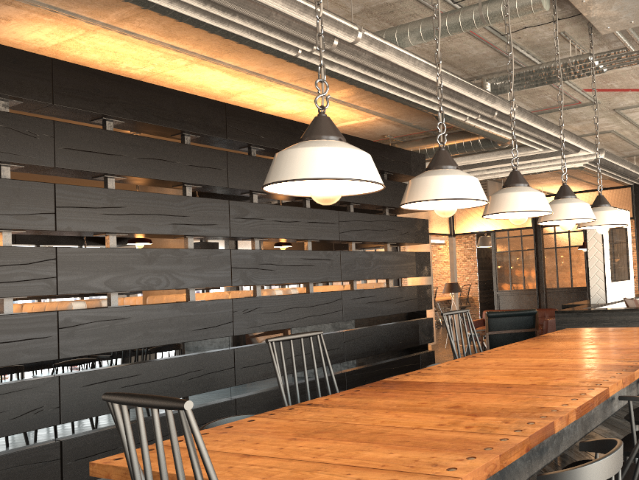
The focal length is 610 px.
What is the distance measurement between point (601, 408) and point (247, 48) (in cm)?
393

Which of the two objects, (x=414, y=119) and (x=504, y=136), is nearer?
(x=504, y=136)

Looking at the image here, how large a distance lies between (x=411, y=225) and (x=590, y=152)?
2351mm

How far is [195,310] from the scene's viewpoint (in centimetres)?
501

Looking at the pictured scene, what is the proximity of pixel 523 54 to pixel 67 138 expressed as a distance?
3.27 meters

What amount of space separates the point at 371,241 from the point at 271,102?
5.51 ft

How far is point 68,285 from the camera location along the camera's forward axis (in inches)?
174

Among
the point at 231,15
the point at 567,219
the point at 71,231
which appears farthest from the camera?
the point at 71,231

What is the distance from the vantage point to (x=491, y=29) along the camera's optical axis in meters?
4.44

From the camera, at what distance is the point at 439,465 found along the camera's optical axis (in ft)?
5.00

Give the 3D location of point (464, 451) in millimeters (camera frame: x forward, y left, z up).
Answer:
(1619, -377, -573)

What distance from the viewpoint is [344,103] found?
6.48 meters

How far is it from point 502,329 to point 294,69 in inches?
171

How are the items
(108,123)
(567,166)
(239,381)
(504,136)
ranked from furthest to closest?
(567,166) → (504,136) → (239,381) → (108,123)

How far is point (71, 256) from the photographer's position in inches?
175

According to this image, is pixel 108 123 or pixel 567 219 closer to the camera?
pixel 567 219

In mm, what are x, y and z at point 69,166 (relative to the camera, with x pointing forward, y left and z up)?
(4494, 1458, 452)

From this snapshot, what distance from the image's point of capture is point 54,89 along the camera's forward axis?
447 cm

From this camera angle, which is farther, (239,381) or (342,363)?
(342,363)

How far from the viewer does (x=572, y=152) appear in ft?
22.5

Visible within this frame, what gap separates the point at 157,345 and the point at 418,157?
12.0ft

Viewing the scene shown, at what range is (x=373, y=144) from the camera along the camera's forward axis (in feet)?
21.7

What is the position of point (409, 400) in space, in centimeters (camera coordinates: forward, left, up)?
(244, -35, -63)
